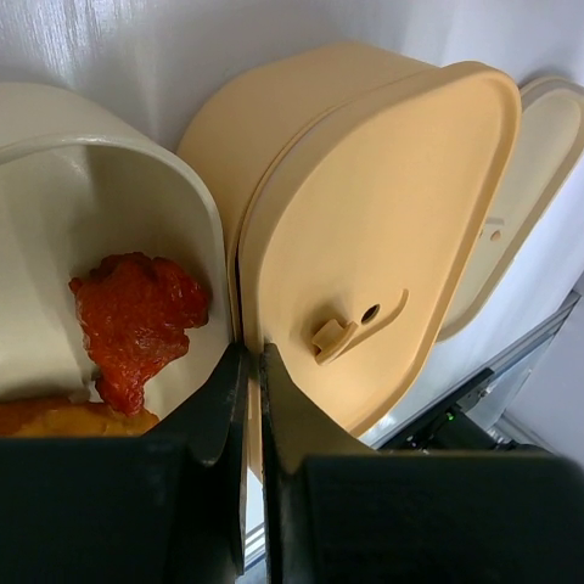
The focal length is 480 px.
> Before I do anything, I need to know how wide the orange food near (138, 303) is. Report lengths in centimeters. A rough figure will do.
4
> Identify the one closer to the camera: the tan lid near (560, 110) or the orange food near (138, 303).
orange food
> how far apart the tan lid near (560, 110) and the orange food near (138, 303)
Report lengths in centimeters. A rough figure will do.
27
